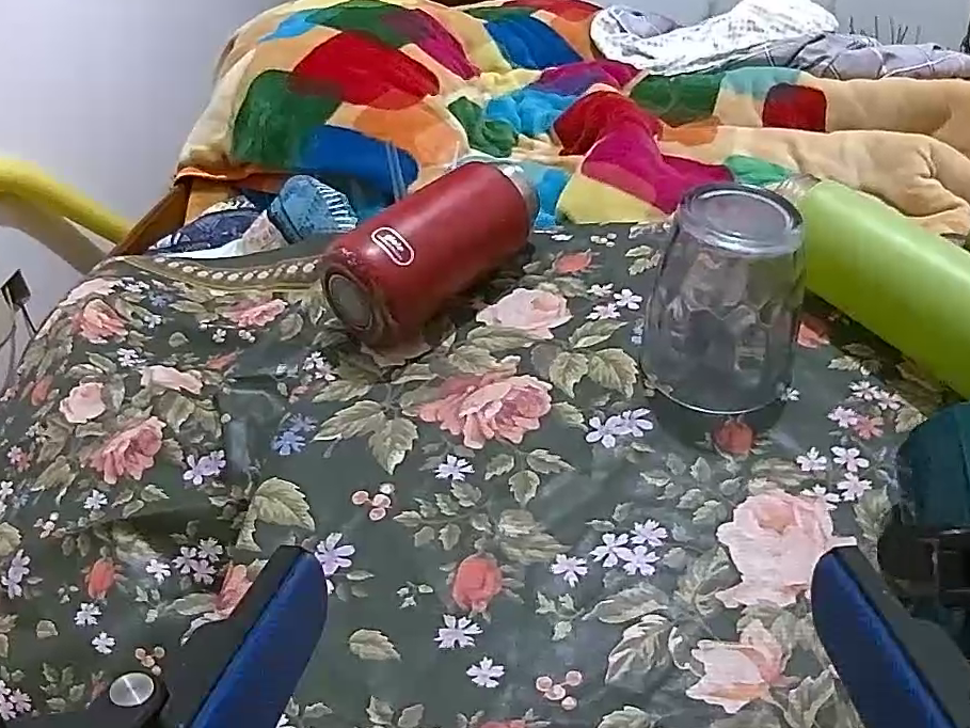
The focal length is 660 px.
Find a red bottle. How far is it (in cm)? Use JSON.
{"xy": [440, 239], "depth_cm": 30.5}
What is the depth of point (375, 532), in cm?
23.9
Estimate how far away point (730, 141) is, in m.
0.69
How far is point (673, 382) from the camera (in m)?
0.28
